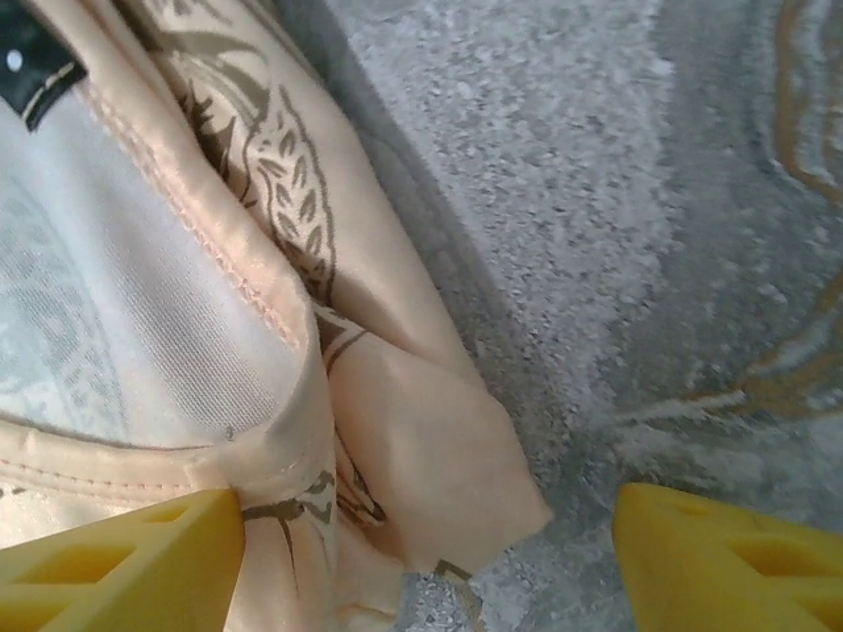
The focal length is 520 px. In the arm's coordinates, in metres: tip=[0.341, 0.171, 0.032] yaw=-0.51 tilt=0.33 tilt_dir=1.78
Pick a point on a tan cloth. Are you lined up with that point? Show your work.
Tan cloth: at (385, 473)
Where the gripper would land: (429, 511)
Offset right in the image ≈ -0.007 m
Offset up in the image ≈ 0.009 m
Image right, in the arm's axes = (cos(yaw), sin(yaw)) = (cos(-0.51), sin(-0.51)) = (0.873, -0.488)
Image up, in the arm's axes = (-sin(yaw), cos(yaw)) = (0.488, 0.873)
Move = offset right · image right + offset up · image up = -0.007 · (0.873, -0.488) + 0.009 · (0.488, 0.873) = (-0.002, 0.011) m
New position = tip + move = (0.341, 0.171) + (-0.002, 0.011) = (0.339, 0.182) m
Length of the move = √((-0.002)² + 0.011²) = 0.011 m
Lined up (within 0.02 m)? 0.011 < 0.02, so yes
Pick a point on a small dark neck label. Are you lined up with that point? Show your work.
Small dark neck label: at (40, 69)
Where the gripper would land: (429, 511)
Offset right in the image ≈ -0.065 m
Offset up in the image ≈ 0.079 m
Image right, in the arm's axes = (cos(yaw), sin(yaw)) = (cos(-0.51), sin(-0.51)) = (0.873, -0.488)
Image up, in the arm's axes = (-sin(yaw), cos(yaw)) = (0.488, 0.873)
Move = offset right · image right + offset up · image up = -0.065 · (0.873, -0.488) + 0.079 · (0.488, 0.873) = (-0.018, 0.101) m
New position = tip + move = (0.341, 0.171) + (-0.018, 0.101) = (0.323, 0.272) m
Length of the move = √((-0.018)² + 0.101²) = 0.103 m
Lined up (within 0.02 m)? 0.103 ≥ 0.02, so no
